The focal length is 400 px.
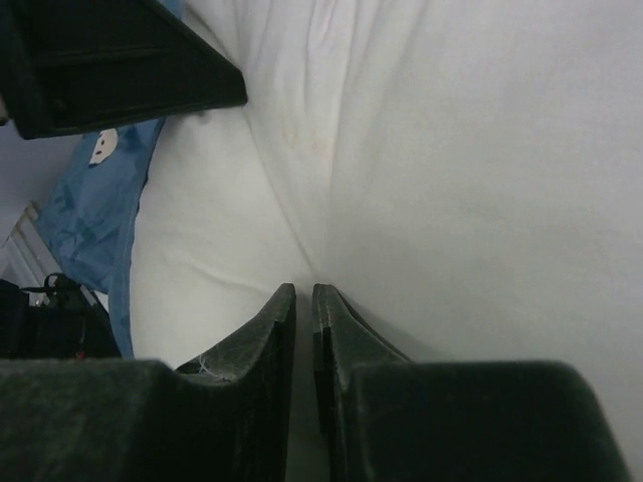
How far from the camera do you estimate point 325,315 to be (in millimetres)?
109

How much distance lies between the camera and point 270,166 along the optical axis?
16.1 centimetres

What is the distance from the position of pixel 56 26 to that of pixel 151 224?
8.6cm

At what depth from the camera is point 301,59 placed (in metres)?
0.164

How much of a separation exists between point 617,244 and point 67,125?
0.175 metres

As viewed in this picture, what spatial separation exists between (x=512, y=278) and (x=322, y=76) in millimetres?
107

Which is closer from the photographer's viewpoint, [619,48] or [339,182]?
[619,48]

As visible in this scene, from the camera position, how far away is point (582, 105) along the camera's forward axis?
10.9 centimetres

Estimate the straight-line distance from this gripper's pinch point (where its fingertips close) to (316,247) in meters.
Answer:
0.017

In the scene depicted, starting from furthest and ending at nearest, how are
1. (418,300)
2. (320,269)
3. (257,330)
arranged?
(320,269) → (418,300) → (257,330)

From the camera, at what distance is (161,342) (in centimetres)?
16.9

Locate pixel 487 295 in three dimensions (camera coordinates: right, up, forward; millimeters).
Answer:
(47, -15, 113)

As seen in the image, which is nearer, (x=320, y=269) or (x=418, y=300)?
(x=418, y=300)

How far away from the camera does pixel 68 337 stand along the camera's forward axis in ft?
1.528

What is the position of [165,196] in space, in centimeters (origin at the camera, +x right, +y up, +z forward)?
(-7.4, 2.2, 18.4)

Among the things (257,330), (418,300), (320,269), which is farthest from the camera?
(320,269)

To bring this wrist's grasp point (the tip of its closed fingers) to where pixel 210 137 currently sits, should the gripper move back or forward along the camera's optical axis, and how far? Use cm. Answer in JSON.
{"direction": "forward", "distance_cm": 2.6}

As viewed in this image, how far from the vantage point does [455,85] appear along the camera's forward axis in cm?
12.9

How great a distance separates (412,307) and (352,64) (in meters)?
0.098

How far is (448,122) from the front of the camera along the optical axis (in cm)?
12.8

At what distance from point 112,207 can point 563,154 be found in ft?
1.531

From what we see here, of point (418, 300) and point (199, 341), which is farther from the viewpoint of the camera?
point (199, 341)

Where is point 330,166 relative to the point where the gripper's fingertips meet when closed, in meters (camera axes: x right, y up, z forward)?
(0.009, 0.047, 0.001)

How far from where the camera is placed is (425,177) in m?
0.128

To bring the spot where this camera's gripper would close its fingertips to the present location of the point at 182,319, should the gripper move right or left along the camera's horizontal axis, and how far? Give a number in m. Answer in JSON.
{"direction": "left", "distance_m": 0.052}

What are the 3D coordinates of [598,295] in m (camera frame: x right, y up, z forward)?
(0.070, -0.013, 0.099)
